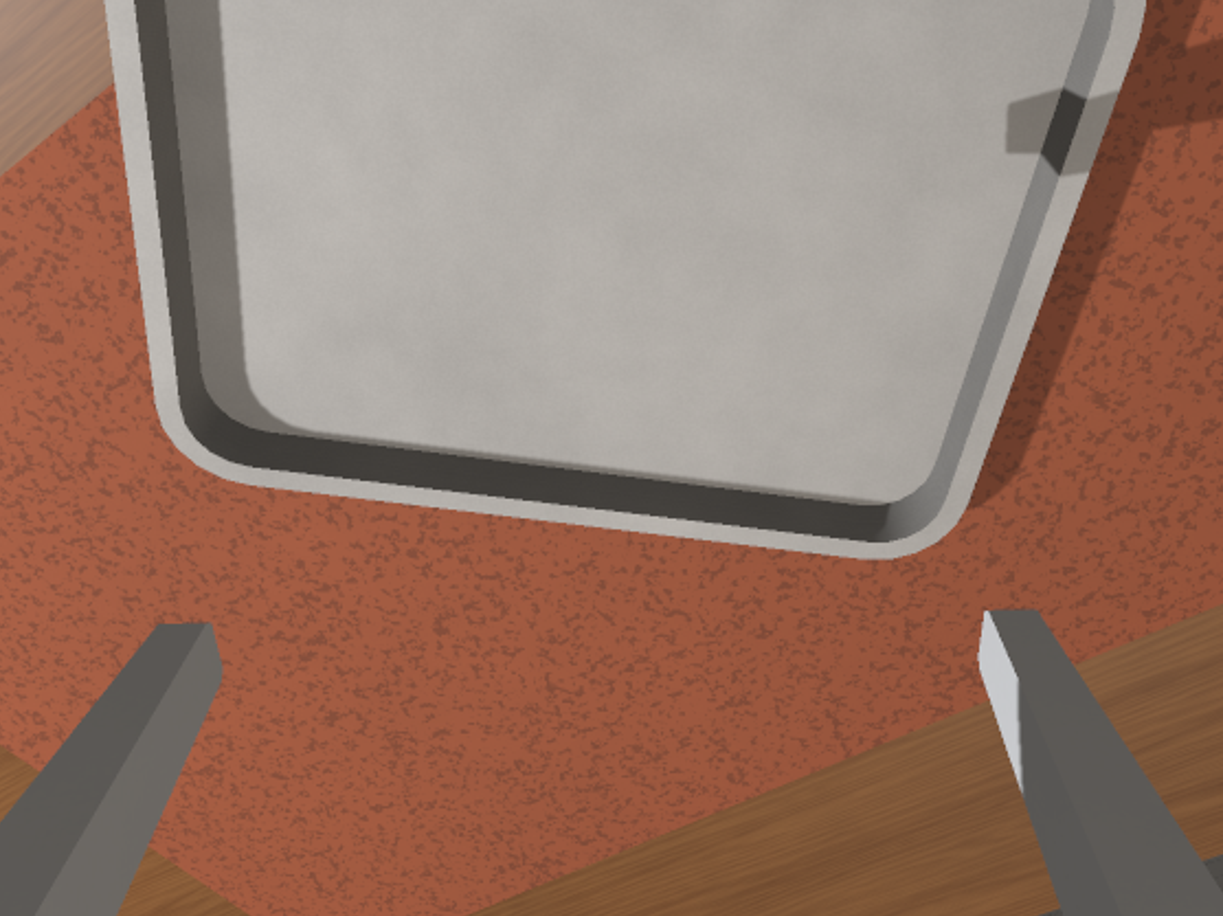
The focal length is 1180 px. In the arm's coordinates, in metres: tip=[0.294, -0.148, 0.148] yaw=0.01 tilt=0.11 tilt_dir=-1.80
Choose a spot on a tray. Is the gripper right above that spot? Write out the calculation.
Tray: pixel (609, 194)
Spot straight below the gripper: (637, 200)
Offset right in the image ≈ -0.006 m
Offset up in the image ≈ 0.002 m
Image right, in the arm's axes = (cos(yaw), sin(yaw)) = (cos(0.01), sin(0.01)) = (1.000, 0.010)
Image up, in the arm's axes = (-sin(yaw), cos(yaw)) = (-0.010, 1.000)
Move = offset right * image right + offset up * image up = -0.006 * (1.000, 0.010) + 0.002 * (-0.010, 1.000) = (-0.006, 0.002) m
New position = tip + move = (0.294, -0.148) + (-0.006, 0.002) = (0.288, -0.146) m
Length of the move = sqrt((-0.006)^2 + 0.002^2) = 0.006 m
Lined up (within 0.02 m)? 0.006 < 0.02, so yes
